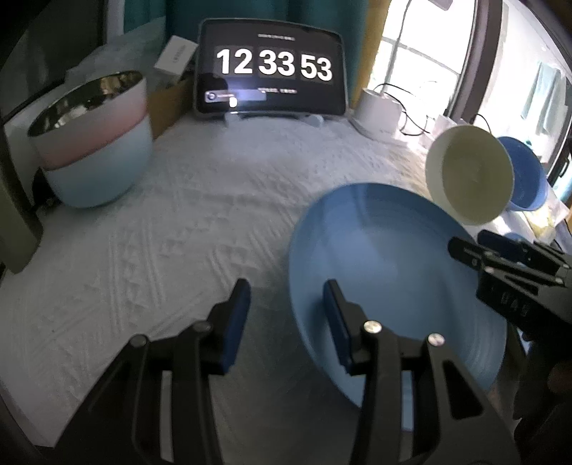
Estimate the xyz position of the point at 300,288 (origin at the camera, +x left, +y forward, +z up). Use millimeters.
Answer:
(-9, 120, -32)

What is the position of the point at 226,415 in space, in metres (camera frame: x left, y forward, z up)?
(0.029, 0.079, -0.093)

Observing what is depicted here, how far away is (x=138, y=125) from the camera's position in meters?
0.130

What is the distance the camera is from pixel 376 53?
292mm

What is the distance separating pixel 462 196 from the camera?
8.61 inches

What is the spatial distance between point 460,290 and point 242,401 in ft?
0.598

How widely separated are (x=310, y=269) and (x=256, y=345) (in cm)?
5.7

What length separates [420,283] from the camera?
149mm

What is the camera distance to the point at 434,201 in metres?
0.213

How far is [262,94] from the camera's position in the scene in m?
0.282

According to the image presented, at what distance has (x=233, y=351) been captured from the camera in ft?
0.251

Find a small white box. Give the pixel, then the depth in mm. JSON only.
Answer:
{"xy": [177, 59], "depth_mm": 173}

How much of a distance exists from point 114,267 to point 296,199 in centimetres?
15.8

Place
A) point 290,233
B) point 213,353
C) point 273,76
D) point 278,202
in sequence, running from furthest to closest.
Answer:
point 273,76 > point 278,202 > point 290,233 > point 213,353

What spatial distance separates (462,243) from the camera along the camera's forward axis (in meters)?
0.131

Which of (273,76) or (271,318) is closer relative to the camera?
(271,318)

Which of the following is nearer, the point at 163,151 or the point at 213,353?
the point at 213,353
